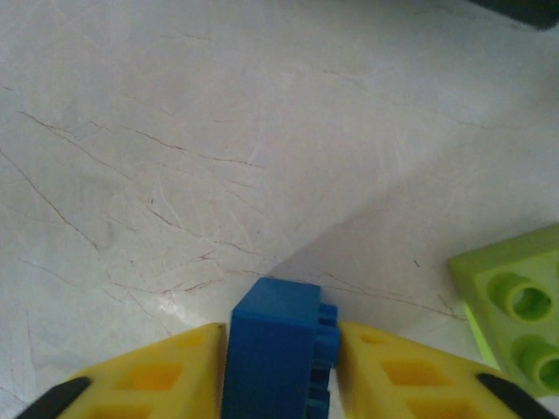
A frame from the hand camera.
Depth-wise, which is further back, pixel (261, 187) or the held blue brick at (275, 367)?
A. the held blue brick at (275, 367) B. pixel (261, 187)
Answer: B
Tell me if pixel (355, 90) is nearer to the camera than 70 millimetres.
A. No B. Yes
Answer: A
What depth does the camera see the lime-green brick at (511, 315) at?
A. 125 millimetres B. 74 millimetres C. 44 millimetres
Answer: B
